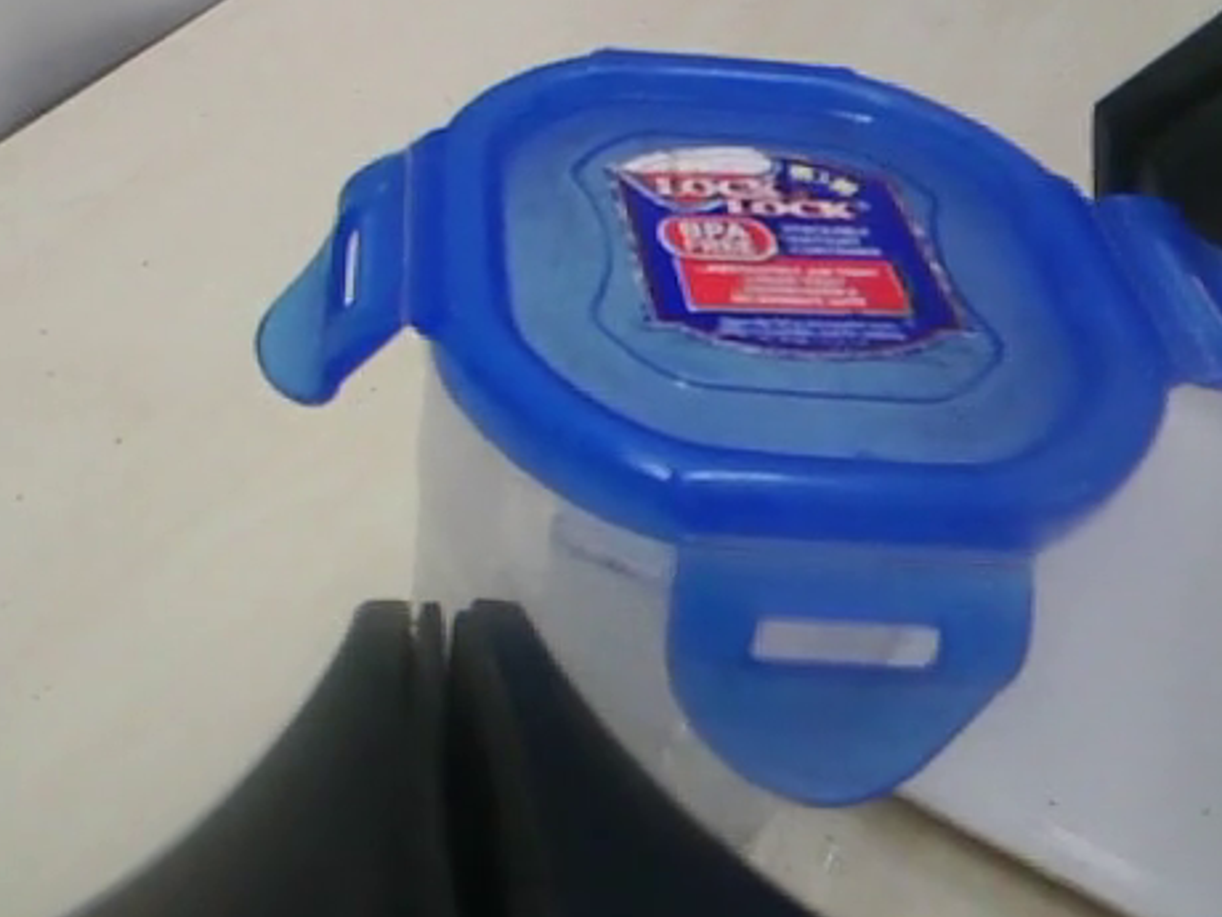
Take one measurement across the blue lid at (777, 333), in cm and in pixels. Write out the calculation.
Real size ≈ 8.7 cm
Edges: (489, 94), (1035, 547)
Size in pixels = √((1035 - 489)² + (547 - 94)²) = 709 px
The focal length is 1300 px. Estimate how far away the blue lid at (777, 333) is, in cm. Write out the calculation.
Depth = focal length × real size / size in pixels = 1300 × 8.7 / 709 = 16.0 cm
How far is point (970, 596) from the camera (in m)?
0.131
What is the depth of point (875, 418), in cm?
13.6
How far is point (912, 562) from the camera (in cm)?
13.0
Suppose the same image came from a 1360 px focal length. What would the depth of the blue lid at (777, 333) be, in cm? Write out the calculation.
Depth = focal length × real size / size in pixels = 1360 × 8.7 / 709 = 16.7 cm
